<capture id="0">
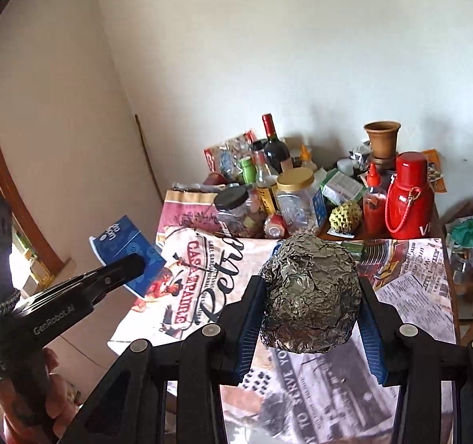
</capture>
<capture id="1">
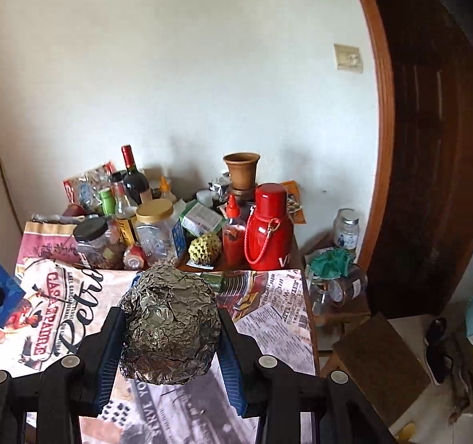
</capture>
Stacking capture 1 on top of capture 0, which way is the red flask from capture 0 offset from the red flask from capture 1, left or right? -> right
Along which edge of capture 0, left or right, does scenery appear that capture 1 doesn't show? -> left
